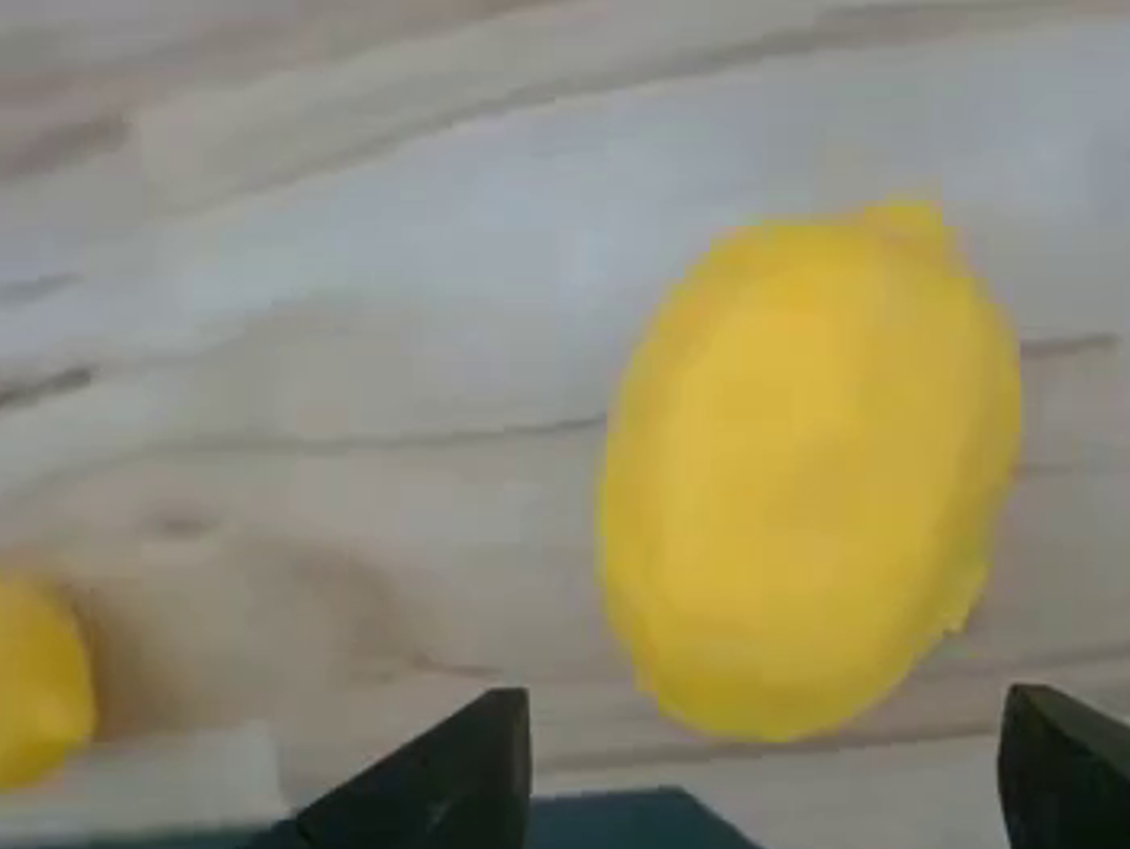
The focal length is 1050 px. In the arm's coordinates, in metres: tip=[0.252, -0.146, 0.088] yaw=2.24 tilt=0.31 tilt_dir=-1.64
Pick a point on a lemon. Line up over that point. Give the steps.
Lemon: pixel (805, 472)
Spot straight below the gripper: (815, 638)
Offset right in the image ~ -0.001 m
Offset up in the image ~ 0.024 m
Image right, in the arm's axes = (cos(yaw), sin(yaw)) = (cos(2.24), sin(2.24)) = (-0.620, 0.784)
Image up, in the arm's axes = (-sin(yaw), cos(yaw)) = (-0.784, -0.620)
Move = offset right * image right + offset up * image up = -0.001 * (-0.620, 0.784) + 0.024 * (-0.784, -0.620) = (-0.018, -0.016) m
New position = tip + move = (0.252, -0.146) + (-0.018, -0.016) = (0.234, -0.162) m
Distance to move = sqrt((-0.018)**2 + (-0.016)**2) = 0.024 m
Lined up before the move (within 0.02 m)? 0.024 >= 0.02, so no
